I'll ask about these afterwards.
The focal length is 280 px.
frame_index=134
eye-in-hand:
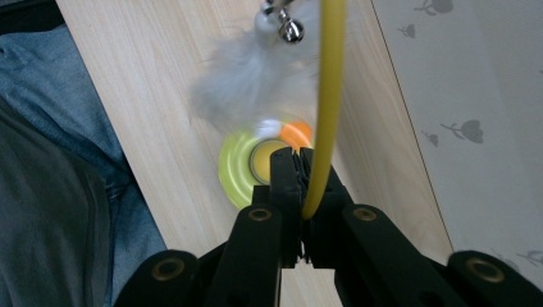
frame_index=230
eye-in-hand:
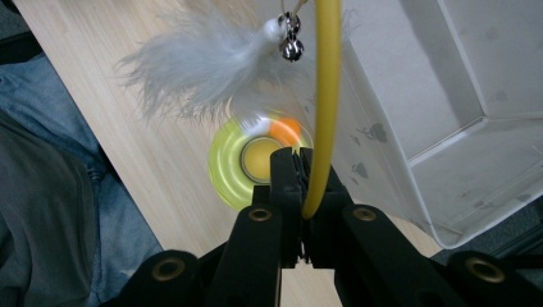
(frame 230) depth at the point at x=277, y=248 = 6.2 cm.
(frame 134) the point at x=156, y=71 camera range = 27.1 cm.
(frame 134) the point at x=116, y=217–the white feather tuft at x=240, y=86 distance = 20.5 cm.
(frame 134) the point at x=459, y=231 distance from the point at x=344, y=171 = 12.2 cm.
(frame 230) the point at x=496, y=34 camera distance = 38.5 cm.
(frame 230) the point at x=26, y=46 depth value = 47.1 cm.
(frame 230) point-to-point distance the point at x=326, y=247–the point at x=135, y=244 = 41.2 cm.
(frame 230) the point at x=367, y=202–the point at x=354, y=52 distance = 19.9 cm.
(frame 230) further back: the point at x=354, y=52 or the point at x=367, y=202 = The point at x=367, y=202.
